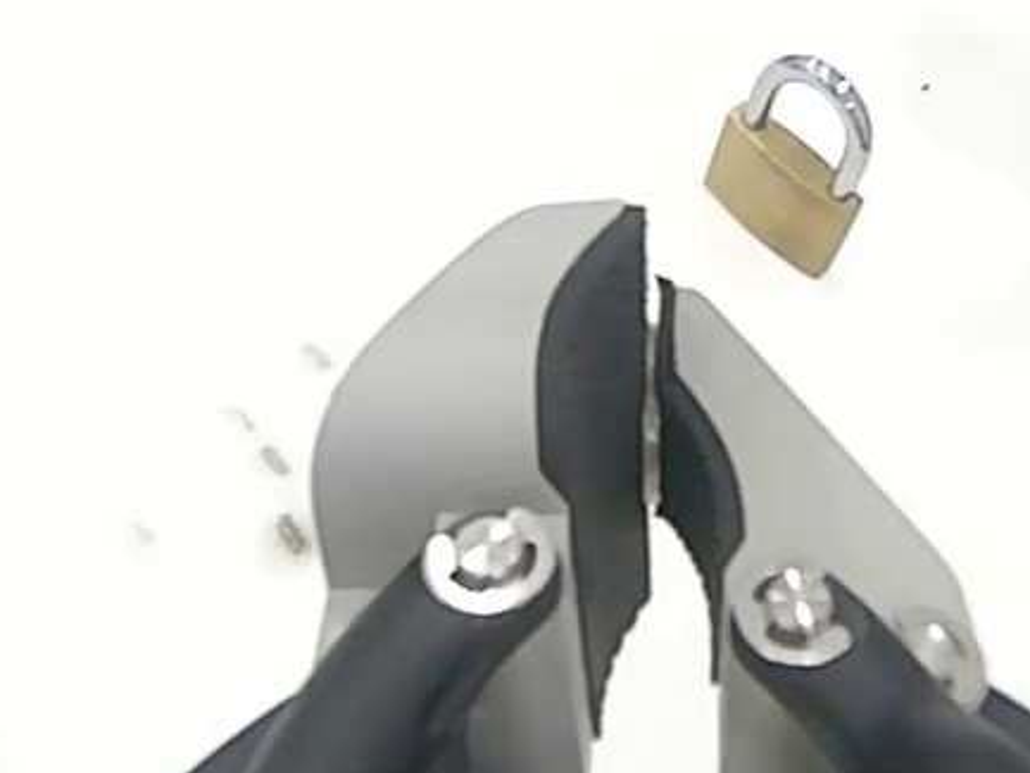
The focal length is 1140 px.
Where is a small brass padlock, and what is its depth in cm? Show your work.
Location: (762, 172)
Opposite edges: (737, 109), (861, 202)
Apparent size = √((861 - 737)² + (202 - 109)²) = 155 px
Physical size ≈ 4.2 cm
Depth = focal length × physical size / apparent size = 1140 × 4.2 / 155 = 30.9 cm
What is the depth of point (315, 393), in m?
0.282
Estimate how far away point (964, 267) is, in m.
0.345
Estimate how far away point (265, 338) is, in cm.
28.7
